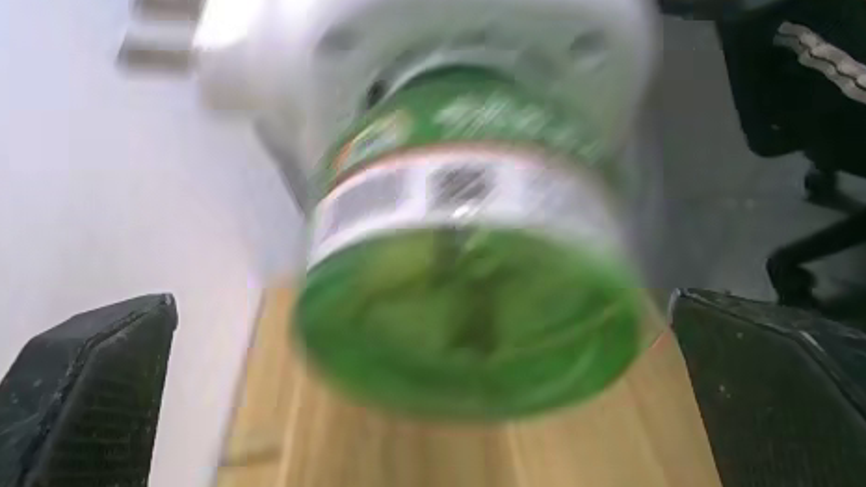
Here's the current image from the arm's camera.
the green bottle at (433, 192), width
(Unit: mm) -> Around 40 mm.
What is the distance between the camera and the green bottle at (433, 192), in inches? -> Around 3.5 in.
